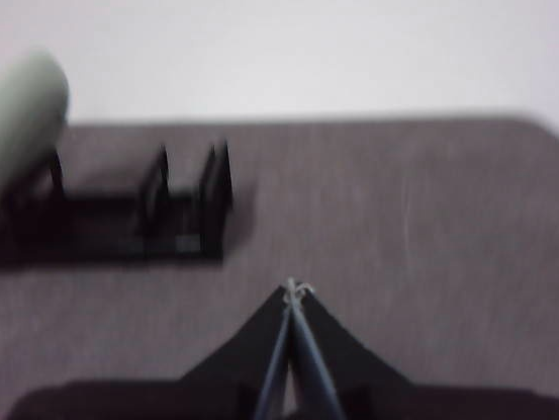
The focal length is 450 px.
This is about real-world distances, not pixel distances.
The distance separating the spot at (117, 234) and the spot at (10, 370) is roughly 16.2 centimeters.
Comparing the spot at (329, 418) and the spot at (394, 63), the smaller distance from the camera belongs to the spot at (329, 418).
From the viewpoint of this photo, the spot at (488, 76) is 74.1 centimeters away.
In the real scene, the spot at (329, 418) and the spot at (488, 76) are separated by 78.4 centimeters, point to point.
Comparing the spot at (10, 370) with the spot at (349, 397), the object at greater depth is the spot at (10, 370).
Out of the spot at (117, 234) and the spot at (203, 154), closest to the camera is the spot at (117, 234).
